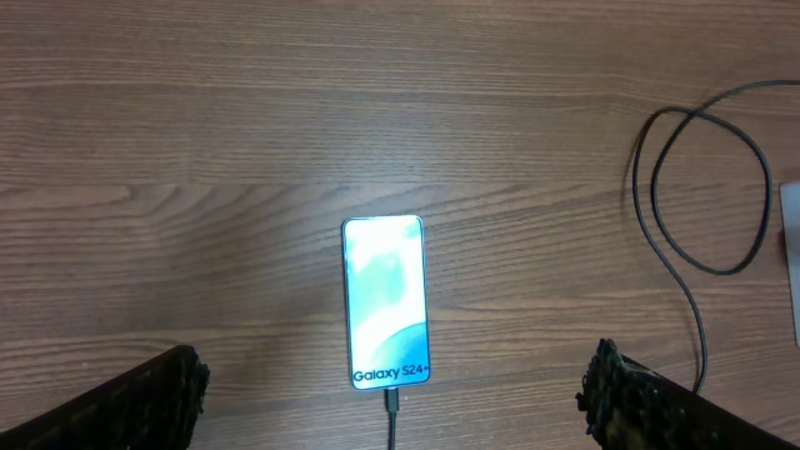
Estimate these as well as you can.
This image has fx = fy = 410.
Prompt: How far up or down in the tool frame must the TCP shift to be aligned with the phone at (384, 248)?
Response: down by 0.113 m

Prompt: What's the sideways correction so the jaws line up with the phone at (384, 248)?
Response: left by 0.016 m

